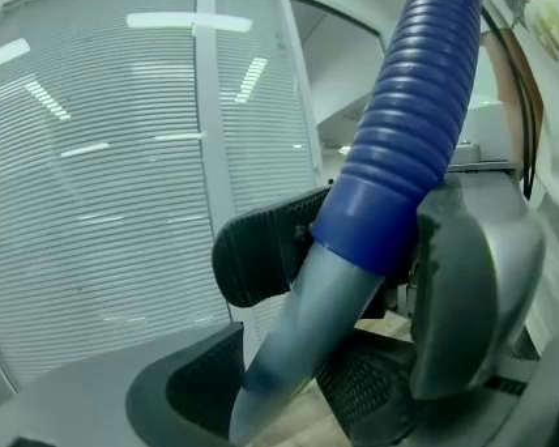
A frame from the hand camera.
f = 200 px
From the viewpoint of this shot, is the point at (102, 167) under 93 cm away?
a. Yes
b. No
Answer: a
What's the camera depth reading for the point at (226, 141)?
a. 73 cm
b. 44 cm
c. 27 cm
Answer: a
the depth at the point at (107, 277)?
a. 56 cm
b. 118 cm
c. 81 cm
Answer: a
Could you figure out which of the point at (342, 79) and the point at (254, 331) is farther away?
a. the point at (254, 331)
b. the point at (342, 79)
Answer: b
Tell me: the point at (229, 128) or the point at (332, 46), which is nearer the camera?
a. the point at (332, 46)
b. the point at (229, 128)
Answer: b
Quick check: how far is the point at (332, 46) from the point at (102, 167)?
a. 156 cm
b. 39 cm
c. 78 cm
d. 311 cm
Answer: d
